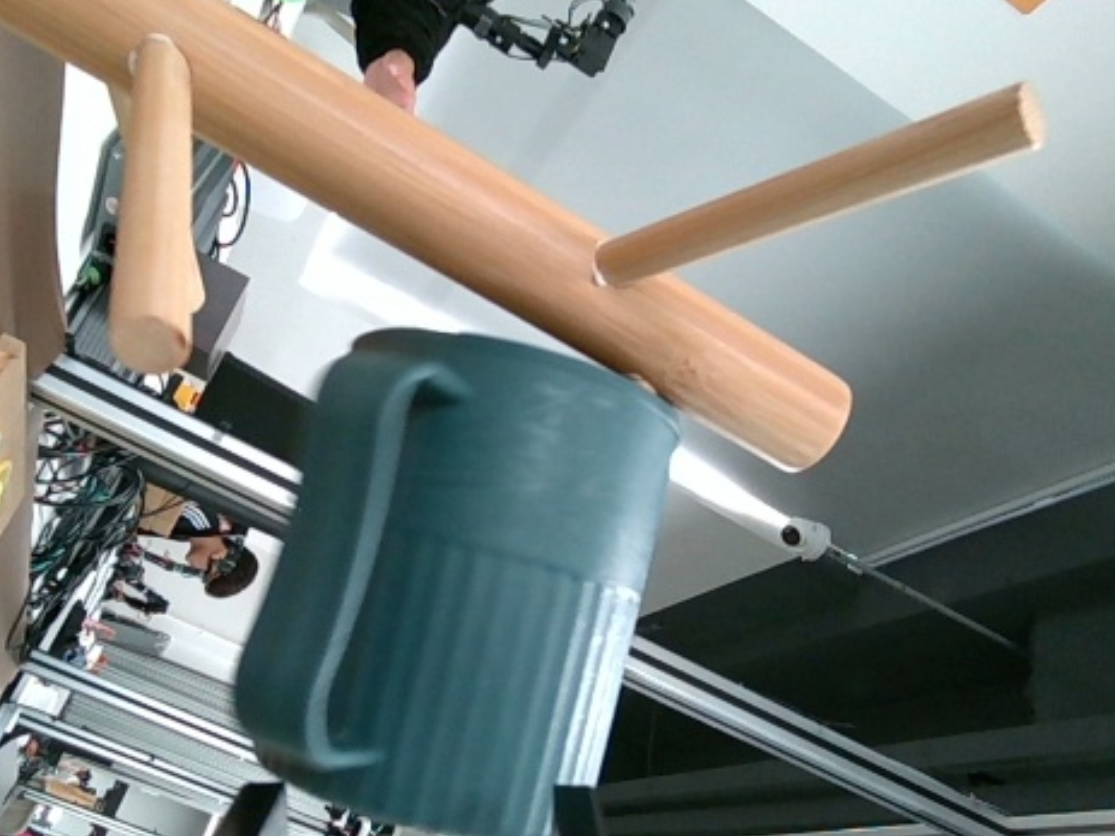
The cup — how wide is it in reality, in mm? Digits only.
68
